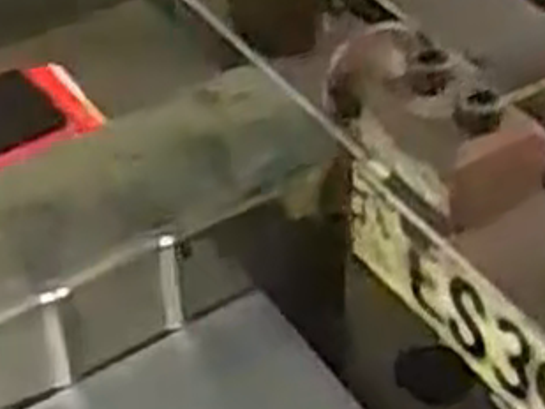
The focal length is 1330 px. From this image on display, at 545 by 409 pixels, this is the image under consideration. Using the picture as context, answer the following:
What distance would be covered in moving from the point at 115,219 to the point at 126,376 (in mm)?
63

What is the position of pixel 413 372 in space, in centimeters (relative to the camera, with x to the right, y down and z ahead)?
(6.6, 7.9, 61.7)

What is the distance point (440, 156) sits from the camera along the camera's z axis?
0.484m

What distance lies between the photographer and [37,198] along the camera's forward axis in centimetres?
51.9

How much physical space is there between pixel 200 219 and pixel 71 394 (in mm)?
85

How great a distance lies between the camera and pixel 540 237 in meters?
0.503

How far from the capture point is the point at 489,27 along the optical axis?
0.851m

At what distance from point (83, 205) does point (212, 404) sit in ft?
0.300

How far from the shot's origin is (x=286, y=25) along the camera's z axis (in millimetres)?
849

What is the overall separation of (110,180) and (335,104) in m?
0.098

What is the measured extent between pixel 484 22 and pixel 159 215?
39.8 centimetres

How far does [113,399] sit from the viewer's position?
52.2 cm

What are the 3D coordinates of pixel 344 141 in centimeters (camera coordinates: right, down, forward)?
(3.0, -2.6, 54.9)

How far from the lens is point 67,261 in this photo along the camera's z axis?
1.687ft

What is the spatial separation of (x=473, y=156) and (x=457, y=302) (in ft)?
0.186

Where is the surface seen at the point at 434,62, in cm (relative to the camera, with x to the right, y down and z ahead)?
(6.1, -5.3, 50.3)

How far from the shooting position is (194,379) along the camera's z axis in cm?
51.8

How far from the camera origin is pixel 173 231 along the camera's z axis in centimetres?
51.9
